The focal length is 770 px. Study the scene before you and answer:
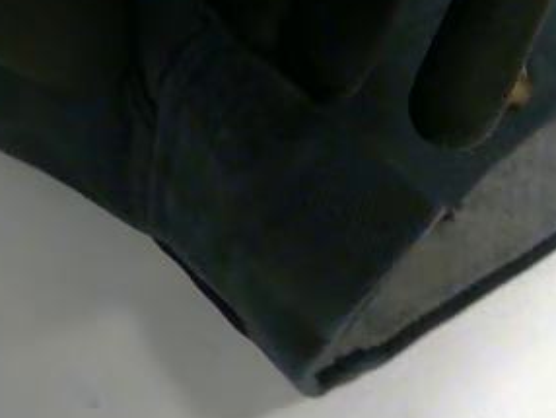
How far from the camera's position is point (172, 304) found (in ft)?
0.485

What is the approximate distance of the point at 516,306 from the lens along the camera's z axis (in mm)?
194

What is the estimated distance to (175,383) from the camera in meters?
0.146

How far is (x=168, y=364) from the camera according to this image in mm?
146

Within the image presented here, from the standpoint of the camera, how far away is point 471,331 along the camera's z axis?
0.607ft

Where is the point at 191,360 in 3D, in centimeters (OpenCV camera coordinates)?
(-1.7, 2.8, 14.8)

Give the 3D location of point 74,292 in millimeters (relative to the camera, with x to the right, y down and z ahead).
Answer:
(-37, 15, 141)

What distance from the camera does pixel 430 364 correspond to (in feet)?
0.579

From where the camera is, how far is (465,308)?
18.5cm

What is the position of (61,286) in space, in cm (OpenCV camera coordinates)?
(-4.0, 1.4, 14.0)

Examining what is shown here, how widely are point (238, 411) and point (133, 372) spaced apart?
0.022 meters

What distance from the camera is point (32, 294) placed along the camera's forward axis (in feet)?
0.452

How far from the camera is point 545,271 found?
20.0 cm
